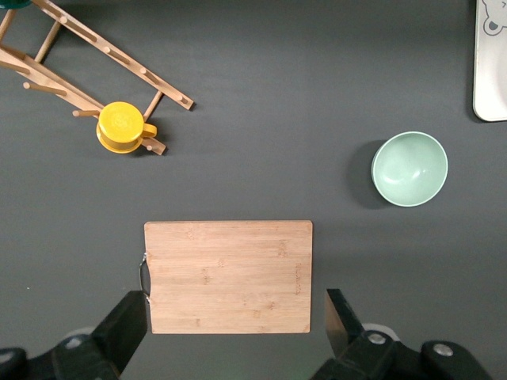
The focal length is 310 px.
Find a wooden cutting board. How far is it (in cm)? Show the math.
Location: (226, 277)
Opposite edges: (150, 277), (310, 277)
Apparent size = 310 − 150 = 160 px
True size ≈ 32.4 cm
Distance = focal length × true size ÷ apparent size = 310 × 32.4 ÷ 160 = 62.8 cm
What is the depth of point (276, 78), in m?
0.573
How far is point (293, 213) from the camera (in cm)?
61.2
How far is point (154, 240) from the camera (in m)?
0.609
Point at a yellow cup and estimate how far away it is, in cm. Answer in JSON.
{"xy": [122, 128], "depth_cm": 48.3}
